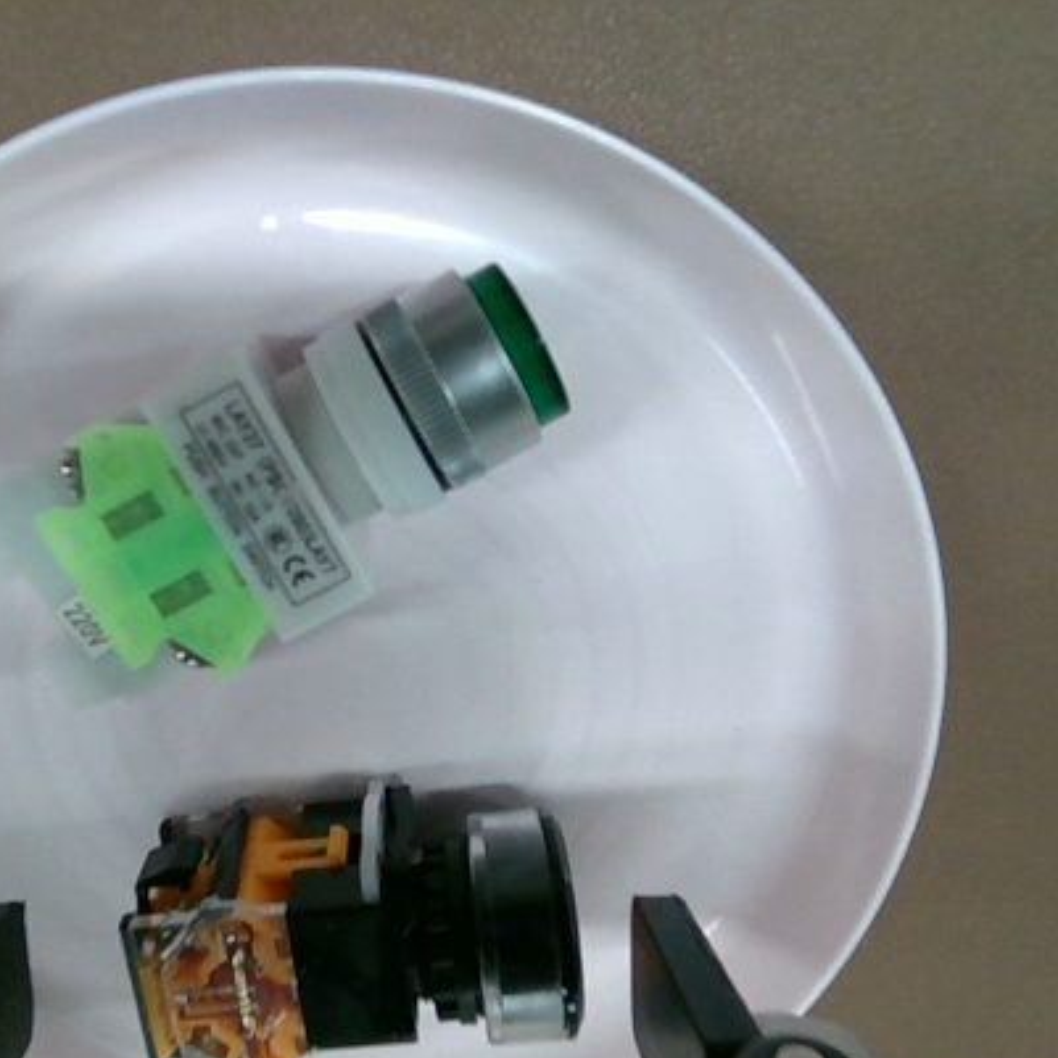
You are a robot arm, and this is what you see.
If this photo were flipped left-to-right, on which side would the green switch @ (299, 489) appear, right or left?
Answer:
right
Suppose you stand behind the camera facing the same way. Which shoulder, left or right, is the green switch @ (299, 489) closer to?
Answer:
left
